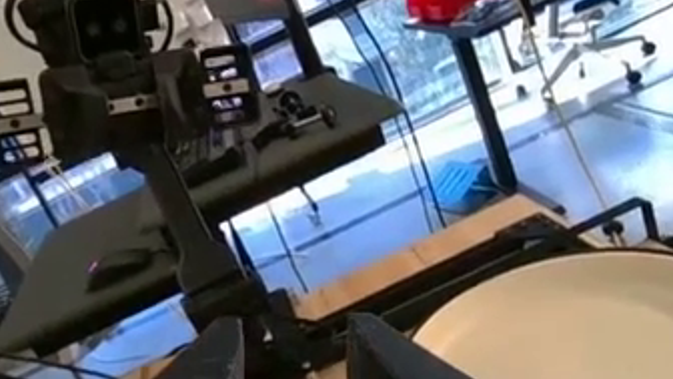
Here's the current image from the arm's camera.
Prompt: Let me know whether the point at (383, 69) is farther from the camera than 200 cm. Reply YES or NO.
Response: YES

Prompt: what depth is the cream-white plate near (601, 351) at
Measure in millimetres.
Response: 388 mm

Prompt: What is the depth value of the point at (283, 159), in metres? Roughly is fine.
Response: 1.03 m

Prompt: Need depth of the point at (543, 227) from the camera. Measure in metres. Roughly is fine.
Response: 0.81 m

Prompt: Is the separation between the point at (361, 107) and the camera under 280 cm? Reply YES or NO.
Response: YES

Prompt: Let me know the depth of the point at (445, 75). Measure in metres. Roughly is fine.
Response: 3.69 m

